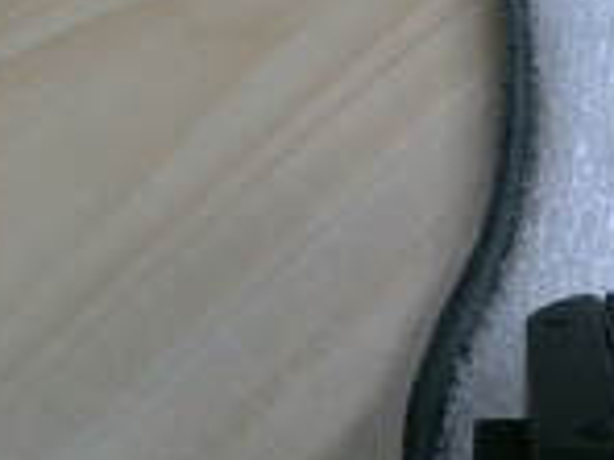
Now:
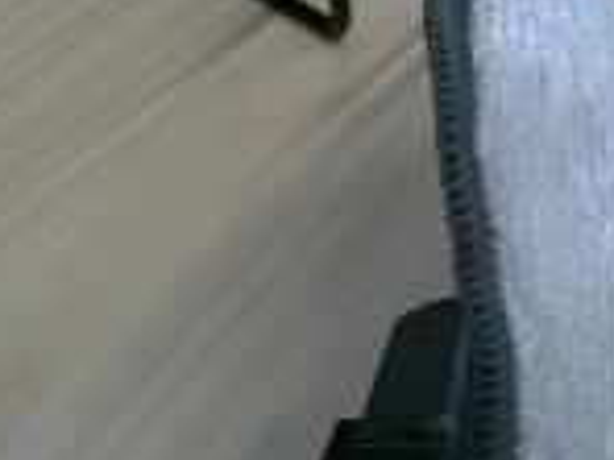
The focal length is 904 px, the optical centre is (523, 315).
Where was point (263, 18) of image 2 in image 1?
out of view
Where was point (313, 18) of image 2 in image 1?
out of view
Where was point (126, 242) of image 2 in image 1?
out of view
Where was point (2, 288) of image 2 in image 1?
out of view
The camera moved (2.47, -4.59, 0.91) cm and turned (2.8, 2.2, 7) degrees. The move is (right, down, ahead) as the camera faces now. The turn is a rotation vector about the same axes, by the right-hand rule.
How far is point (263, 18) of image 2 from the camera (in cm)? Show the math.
Match in image 1: out of view, so can't triangulate
Estimated depth ≈ 19.2 cm
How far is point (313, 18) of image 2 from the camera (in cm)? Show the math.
Match in image 1: out of view, so can't triangulate
Estimated depth ≈ 19.0 cm
